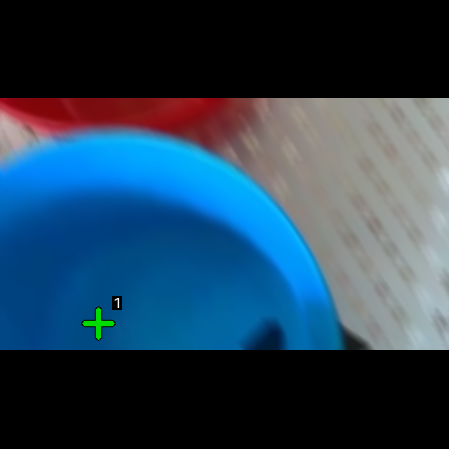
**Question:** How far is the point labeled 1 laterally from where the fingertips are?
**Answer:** 7 cm left.

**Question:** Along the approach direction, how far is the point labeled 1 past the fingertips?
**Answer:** 2 cm.

